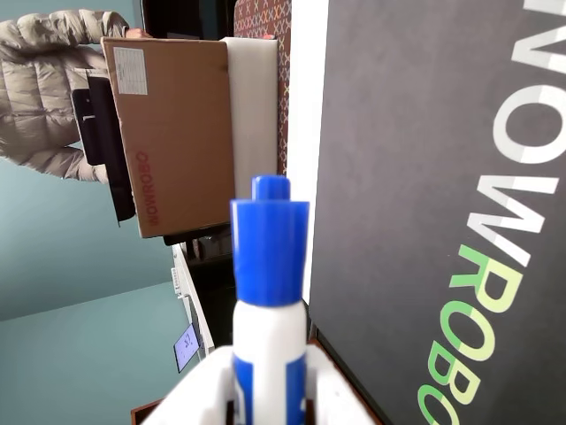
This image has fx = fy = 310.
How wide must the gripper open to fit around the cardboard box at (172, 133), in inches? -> Close to 7.9 inches.
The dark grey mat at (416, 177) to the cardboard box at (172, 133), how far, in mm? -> 488 millimetres or so.
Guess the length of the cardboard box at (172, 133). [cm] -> Best guess, 36.7 centimetres.
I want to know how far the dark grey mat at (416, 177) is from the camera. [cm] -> Looks like 22.1 centimetres.
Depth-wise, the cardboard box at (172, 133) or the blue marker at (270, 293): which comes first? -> The blue marker, by the look of it.
